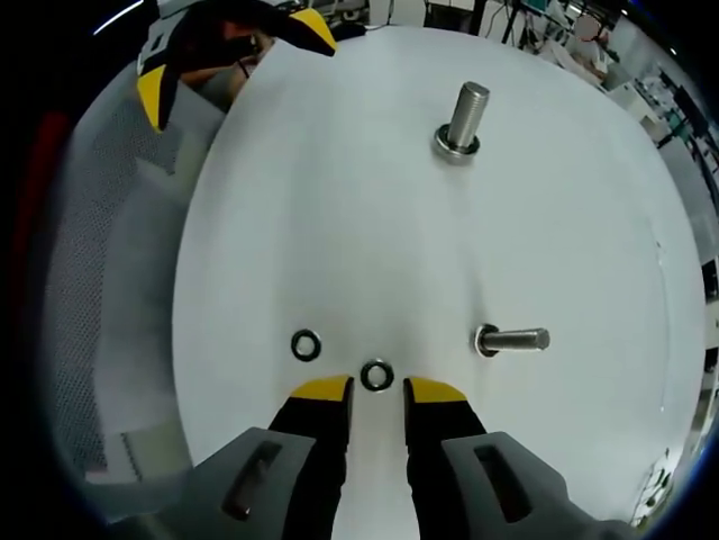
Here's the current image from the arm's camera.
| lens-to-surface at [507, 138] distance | 6.7 inches |
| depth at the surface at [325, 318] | 5.4 inches |
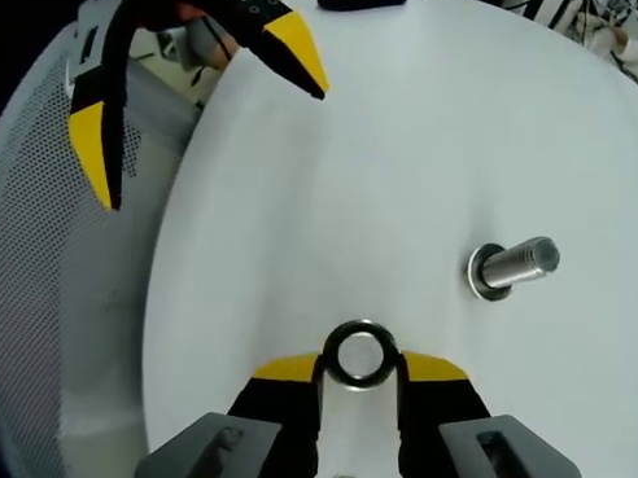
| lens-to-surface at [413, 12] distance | 9.1 inches |
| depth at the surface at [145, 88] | 6.7 inches |
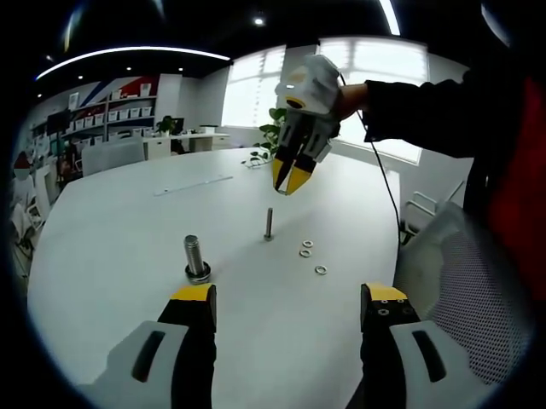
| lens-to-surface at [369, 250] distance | 13.0 inches |
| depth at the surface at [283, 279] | 9.5 inches |
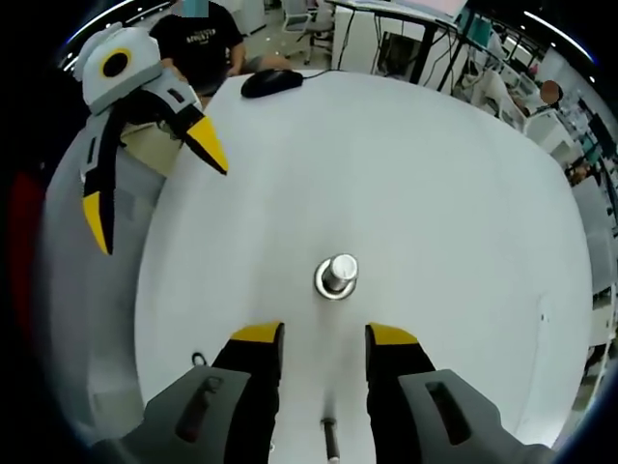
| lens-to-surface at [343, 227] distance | 7.9 inches |
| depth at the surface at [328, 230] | 7.8 inches |
